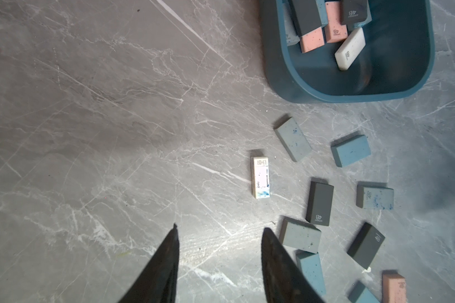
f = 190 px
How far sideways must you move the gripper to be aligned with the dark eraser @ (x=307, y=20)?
right: 9 centimeters
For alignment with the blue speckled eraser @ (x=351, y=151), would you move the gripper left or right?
right
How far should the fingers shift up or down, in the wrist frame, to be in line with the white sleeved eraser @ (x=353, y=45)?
up: 7 centimeters
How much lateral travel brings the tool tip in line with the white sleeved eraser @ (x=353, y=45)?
right: 16 centimeters
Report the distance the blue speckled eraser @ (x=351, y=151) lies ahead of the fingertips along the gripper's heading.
~13 centimeters
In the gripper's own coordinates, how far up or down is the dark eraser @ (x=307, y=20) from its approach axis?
up: 10 centimeters
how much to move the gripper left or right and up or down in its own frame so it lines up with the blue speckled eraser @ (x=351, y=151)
right: 16 centimeters, down: 4 centimeters
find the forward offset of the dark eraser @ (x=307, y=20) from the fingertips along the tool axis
~17 centimeters
